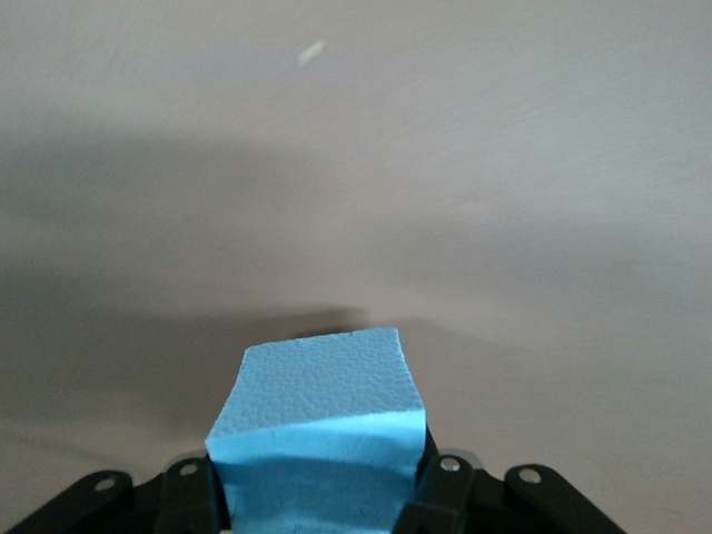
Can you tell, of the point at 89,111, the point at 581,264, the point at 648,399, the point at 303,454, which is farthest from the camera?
the point at 648,399

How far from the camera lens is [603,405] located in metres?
0.223

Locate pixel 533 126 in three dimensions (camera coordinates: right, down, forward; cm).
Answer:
(7.5, -6.1, 18.3)

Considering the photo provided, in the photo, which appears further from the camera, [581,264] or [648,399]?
[648,399]

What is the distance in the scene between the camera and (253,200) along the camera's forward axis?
0.184m

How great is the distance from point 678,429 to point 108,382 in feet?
0.966

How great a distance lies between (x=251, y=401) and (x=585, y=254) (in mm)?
163

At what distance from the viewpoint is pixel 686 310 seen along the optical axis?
21.2 cm

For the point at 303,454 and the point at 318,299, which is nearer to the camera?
the point at 303,454

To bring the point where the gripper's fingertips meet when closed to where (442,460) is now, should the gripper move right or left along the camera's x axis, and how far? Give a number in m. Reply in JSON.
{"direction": "right", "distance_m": 0.033}

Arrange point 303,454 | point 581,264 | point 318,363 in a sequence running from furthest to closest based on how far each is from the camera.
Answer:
point 581,264, point 318,363, point 303,454

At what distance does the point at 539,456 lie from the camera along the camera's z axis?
0.229 meters

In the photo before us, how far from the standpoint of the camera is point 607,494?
0.239m

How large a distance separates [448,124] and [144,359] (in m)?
0.173

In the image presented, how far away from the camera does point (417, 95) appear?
0.579 ft

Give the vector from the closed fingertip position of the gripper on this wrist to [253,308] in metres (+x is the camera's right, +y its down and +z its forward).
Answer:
(-0.037, -0.042, 0.033)

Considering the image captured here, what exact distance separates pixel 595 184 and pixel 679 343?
98 millimetres

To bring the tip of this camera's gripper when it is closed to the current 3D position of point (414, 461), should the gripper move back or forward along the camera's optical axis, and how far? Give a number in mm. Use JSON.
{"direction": "back", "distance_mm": 48}

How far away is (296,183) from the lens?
183 millimetres

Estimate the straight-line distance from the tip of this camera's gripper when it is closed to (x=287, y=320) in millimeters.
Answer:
55

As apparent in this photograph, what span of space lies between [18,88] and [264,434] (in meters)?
0.166

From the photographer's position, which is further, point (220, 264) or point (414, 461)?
point (220, 264)

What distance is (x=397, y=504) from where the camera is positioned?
118 millimetres

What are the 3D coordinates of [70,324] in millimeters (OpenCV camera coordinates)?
(-130, 25, 193)

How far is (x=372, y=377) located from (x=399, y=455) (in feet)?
0.083

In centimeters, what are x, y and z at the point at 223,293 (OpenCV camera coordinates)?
(-6.1, 1.1, 19.4)

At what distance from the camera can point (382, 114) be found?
17.8 cm
